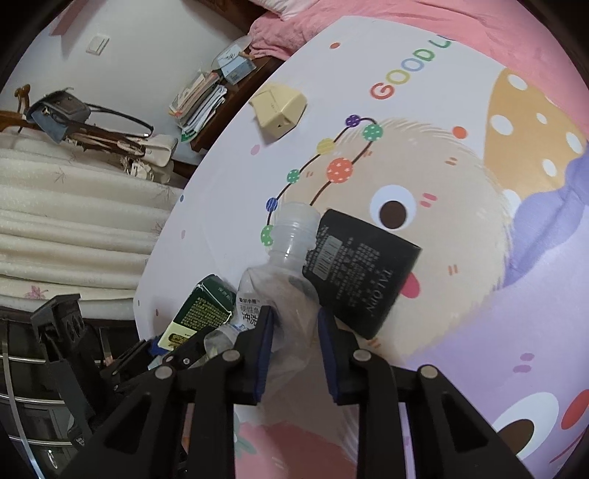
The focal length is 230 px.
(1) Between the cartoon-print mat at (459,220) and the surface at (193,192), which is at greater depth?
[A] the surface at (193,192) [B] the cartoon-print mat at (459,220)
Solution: [A]
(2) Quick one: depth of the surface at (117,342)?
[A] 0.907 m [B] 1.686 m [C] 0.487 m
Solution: [C]
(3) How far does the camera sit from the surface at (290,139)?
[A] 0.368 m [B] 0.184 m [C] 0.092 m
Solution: [B]
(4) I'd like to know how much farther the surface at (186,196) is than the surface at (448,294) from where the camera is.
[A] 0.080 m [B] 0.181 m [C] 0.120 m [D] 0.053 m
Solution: [B]
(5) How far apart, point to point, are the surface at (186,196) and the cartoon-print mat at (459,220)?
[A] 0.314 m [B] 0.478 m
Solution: [A]
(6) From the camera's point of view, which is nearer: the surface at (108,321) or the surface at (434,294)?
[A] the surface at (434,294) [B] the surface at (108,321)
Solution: [A]
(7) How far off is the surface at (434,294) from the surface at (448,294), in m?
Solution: 0.008 m
